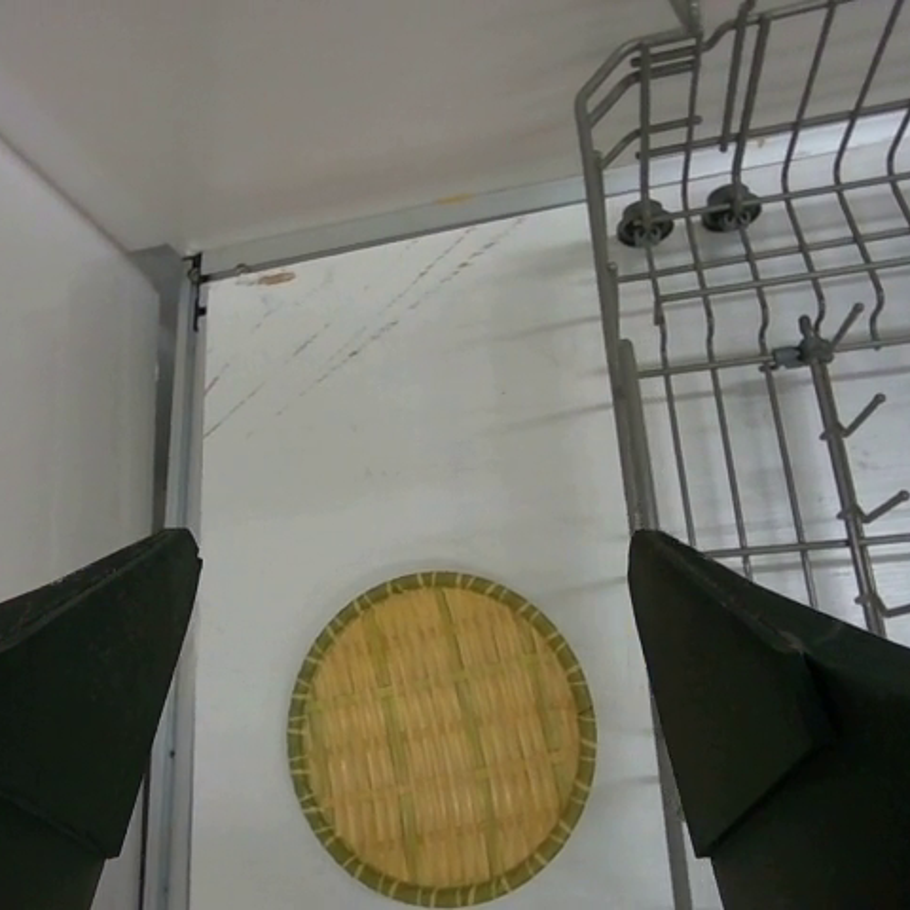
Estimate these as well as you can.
> Rotating the image by a half turn, which half holds the wheel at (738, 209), right or left?
left
> If the photo were rotated 360 degrees, which side would the wheel end up on, left or right?
right
